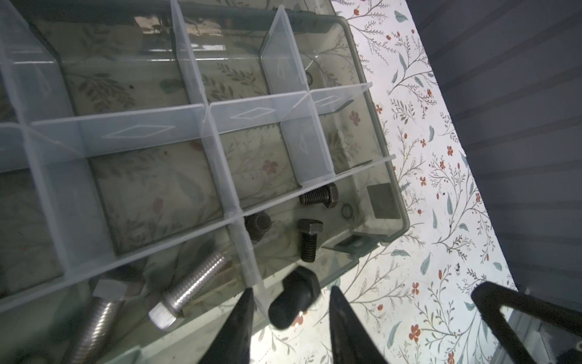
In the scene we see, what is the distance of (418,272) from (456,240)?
100 mm

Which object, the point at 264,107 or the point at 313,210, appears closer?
the point at 264,107

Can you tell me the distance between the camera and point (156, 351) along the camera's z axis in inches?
5.37

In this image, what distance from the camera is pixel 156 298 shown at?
123 mm

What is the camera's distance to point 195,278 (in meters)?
0.134

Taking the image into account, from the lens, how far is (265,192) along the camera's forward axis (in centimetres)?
18.5

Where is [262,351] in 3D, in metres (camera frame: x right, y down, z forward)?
(-0.024, 0.129, 0.166)

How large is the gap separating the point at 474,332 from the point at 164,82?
0.475 meters

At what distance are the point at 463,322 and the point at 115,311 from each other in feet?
1.306

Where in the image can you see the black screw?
(294, 296)

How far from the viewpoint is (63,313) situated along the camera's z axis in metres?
0.120

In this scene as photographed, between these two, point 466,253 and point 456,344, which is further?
point 466,253

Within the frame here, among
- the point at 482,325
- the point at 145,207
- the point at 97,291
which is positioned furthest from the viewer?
the point at 482,325

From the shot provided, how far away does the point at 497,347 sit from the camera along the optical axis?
31.2cm

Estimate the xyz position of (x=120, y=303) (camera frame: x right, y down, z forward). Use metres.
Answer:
(-0.100, 0.066, 0.119)

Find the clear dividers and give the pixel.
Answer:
[132, 126]

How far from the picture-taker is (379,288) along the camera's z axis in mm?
229

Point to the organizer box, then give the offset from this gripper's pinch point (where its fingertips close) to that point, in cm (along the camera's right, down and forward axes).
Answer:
(382, 176), offset (9.1, -5.6, 10.7)

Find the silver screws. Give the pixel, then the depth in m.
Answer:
[188,284], 0.132 m

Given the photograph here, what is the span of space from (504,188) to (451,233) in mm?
161

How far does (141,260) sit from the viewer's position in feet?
0.455
